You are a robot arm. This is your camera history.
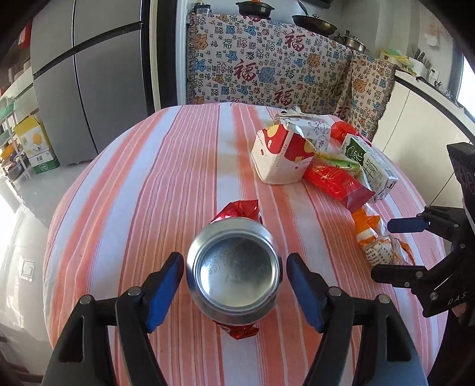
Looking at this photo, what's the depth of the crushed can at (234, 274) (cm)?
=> Approx. 9.9 centimetres.
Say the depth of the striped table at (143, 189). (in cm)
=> Approx. 19.2 centimetres.
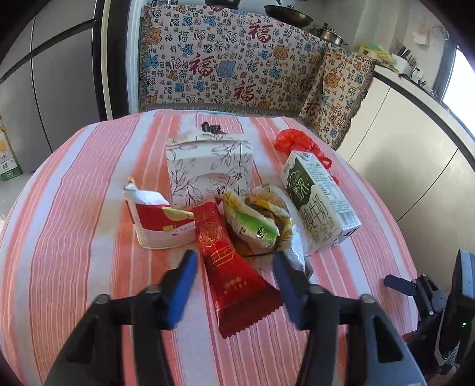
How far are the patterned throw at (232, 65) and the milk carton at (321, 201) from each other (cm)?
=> Approx. 85.0 centimetres.
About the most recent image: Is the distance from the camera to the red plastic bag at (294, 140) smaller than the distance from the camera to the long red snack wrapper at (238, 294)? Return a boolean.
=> False
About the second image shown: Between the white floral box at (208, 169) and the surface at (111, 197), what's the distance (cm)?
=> Approx. 12.1 centimetres.
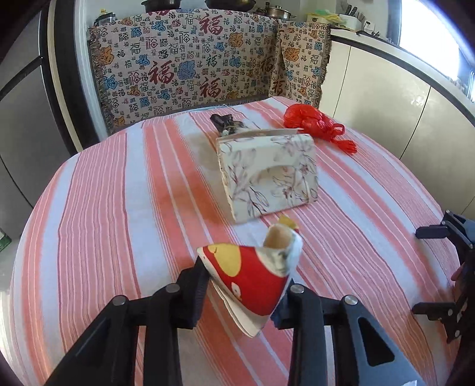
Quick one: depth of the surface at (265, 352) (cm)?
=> Approx. 8.3 centimetres.
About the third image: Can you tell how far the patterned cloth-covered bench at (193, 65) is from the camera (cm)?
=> Approx. 64.9 centimetres.
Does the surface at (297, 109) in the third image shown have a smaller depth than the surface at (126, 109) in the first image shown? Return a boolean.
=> True
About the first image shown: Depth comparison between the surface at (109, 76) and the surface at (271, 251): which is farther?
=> The surface at (109, 76).
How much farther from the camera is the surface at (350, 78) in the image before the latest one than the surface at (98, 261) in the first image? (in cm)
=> 48.9 centimetres.
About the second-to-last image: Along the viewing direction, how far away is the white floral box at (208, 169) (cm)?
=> Approx. 16.4 centimetres.
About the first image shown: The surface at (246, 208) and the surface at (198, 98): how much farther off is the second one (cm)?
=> Approx. 71.2 centimetres.
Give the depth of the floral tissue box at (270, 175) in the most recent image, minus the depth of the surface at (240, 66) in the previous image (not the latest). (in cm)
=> -56.3 centimetres.
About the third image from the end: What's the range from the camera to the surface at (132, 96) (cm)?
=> Approx. 70.6 centimetres.
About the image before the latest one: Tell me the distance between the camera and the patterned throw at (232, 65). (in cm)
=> Approx. 68.8 centimetres.
